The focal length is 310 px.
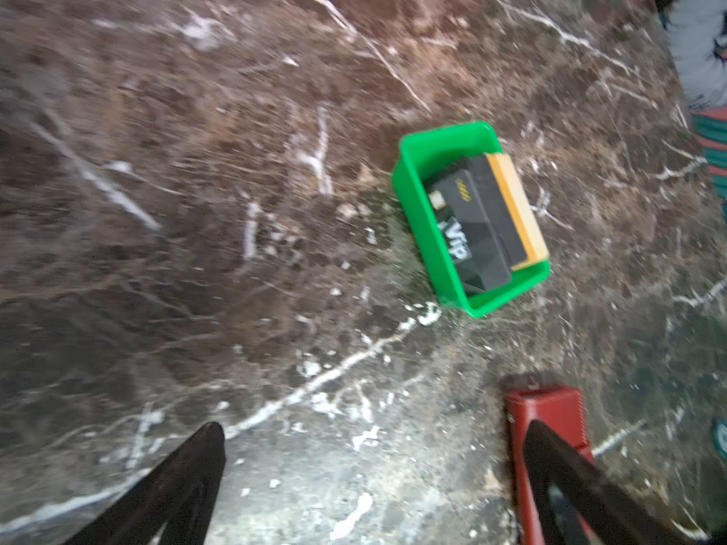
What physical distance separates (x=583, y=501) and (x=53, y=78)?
1.004 feet

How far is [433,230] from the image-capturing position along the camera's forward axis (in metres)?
0.210

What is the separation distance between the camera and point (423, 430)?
8.85 inches

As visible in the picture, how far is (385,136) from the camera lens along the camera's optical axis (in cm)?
26.0

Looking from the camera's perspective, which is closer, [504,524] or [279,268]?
[279,268]

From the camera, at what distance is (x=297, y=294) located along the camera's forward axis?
0.212 m

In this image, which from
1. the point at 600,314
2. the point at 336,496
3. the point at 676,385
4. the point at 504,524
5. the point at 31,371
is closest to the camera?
the point at 31,371

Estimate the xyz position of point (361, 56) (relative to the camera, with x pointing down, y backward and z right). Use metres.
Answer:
(-0.180, -0.267, -0.002)

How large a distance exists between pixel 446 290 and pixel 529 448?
0.138m

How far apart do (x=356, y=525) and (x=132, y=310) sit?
0.184 metres

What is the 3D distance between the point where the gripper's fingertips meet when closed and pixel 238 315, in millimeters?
132

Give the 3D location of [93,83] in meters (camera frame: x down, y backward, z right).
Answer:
(-0.111, -0.191, -0.169)

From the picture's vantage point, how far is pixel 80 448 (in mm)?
162

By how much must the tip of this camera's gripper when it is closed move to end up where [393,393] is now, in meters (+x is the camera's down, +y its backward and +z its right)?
(0.033, -0.127, 0.020)

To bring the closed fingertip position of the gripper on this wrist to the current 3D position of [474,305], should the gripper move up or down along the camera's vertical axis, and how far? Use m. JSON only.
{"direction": "up", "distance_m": 0.026}

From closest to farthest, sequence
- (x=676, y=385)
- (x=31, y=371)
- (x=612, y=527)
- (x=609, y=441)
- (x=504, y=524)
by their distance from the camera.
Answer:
(x=612, y=527)
(x=31, y=371)
(x=504, y=524)
(x=609, y=441)
(x=676, y=385)

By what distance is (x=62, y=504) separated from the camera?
156 millimetres

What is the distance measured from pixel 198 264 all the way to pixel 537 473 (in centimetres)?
19.6

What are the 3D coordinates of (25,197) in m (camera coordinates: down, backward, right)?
(-0.039, -0.171, -0.186)

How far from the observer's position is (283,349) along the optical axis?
0.203m

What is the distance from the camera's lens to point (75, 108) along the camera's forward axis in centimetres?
18.5

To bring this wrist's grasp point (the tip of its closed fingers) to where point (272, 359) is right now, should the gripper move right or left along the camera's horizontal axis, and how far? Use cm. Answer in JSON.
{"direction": "left", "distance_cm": 6.0}

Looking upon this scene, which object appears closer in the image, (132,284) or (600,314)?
(132,284)

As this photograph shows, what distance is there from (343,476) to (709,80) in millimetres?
816

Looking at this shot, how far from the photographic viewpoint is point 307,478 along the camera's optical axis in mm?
195

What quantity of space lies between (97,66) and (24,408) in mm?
190

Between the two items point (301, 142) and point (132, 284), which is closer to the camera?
point (132, 284)
